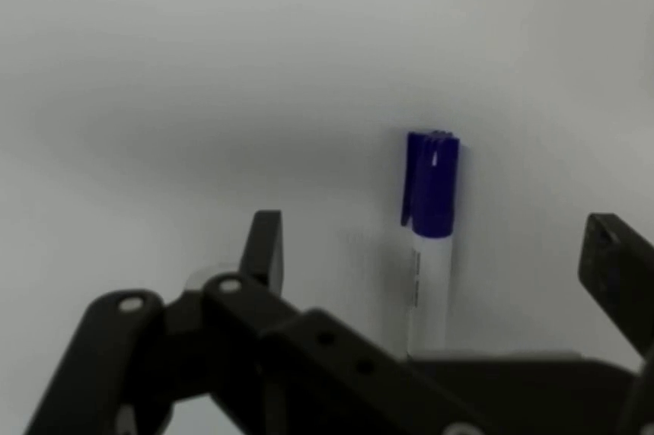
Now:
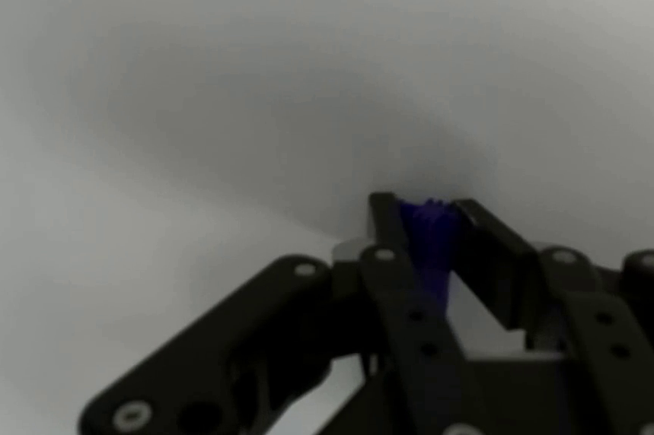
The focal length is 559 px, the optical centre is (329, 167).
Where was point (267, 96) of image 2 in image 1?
[184, 61]
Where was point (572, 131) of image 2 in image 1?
[422, 26]
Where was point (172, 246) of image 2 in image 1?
[144, 204]
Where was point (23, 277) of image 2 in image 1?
[37, 262]
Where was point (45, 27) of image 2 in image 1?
[6, 50]
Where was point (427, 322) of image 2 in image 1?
on the gripper
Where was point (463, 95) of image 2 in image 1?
[330, 20]
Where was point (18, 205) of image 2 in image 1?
[19, 201]
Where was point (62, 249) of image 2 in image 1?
[61, 229]
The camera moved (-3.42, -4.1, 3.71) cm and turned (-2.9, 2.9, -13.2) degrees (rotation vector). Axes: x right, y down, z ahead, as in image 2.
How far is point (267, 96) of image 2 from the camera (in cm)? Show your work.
Match in image 1: (184, 61)
Lens distortion: small
Without the rotation = (184, 61) rotated by (2.9, -2.9, 13.2) degrees = (184, -5)
Shift in y = -5 - 96 = -101 px
Pixels from centre = -5 - 167 = -172 px
Depth = (focal length · move down - pixels from centre · move ahead) / shift = (559 · (-4.1) - (-172) · 3.71) / (-101) = (-2291.9 - (-638.12)) / (-101) = -1653.78 / (-101) = 16.4 cm
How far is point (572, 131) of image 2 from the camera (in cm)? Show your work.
Match in image 1: (422, 26)
Lens distortion: small
Without the rotation = (422, 26) rotated by (2.9, -2.9, 13.2) degrees = (427, 19)
Shift in x = 427 - 572 = -145 px
Pixels from centre = 427 - 329 = 98 px
Depth = (focal length · move right - pixels from centre · move ahead) / shift = (559 · (-3.42) - 98 · 3.71) / (-145) = (-1911.78 - 363.58) / (-145) = -2275.36 / (-145) = 15.7 cm
